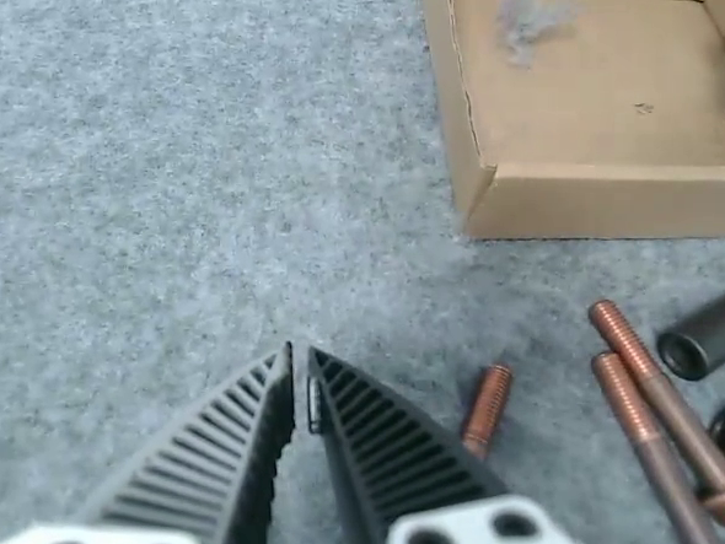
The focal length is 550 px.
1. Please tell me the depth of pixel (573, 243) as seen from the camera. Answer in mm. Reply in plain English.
The range from the camera to pixel (573, 243) is 198 mm.
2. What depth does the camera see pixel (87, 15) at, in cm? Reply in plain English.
Pixel (87, 15) is at a depth of 24.2 cm.
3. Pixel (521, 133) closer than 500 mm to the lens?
yes
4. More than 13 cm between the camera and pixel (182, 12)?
yes
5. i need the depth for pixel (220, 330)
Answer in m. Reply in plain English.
Pixel (220, 330) appears at a camera distance of 0.178 m.
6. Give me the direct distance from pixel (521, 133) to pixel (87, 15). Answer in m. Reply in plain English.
The Euclidean distance from pixel (521, 133) to pixel (87, 15) measures 0.193 m.
